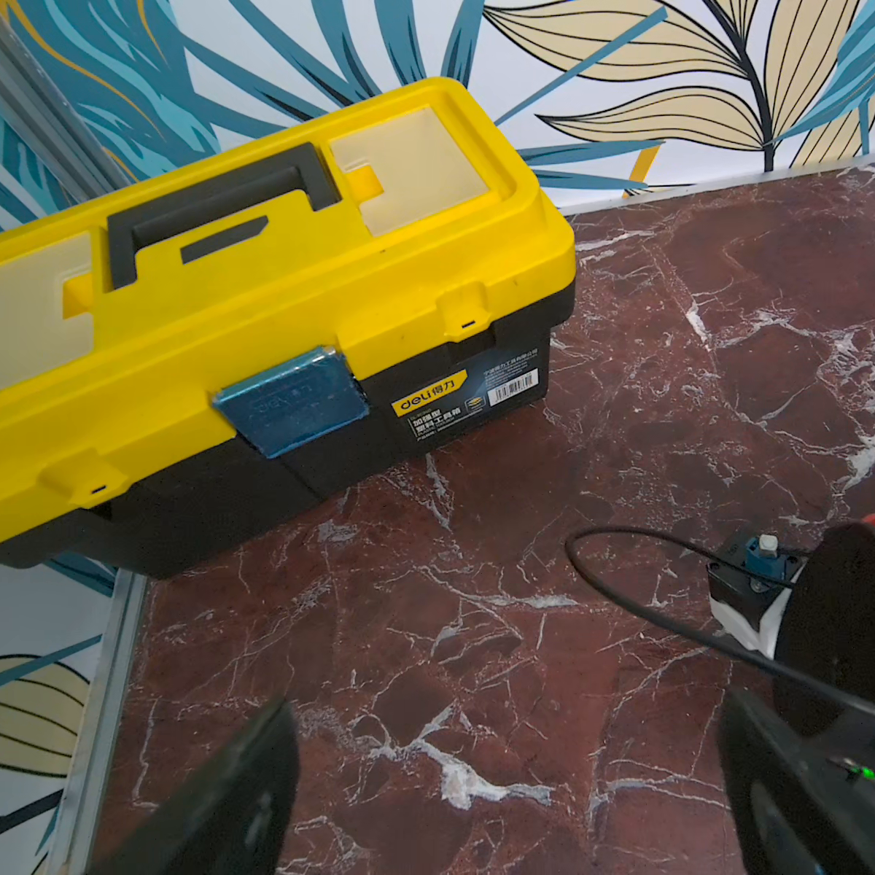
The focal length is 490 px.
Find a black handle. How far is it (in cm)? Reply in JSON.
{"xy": [288, 171], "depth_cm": 29.6}
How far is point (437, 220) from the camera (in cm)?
25.8
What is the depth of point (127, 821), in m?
0.297
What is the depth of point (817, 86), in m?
0.490
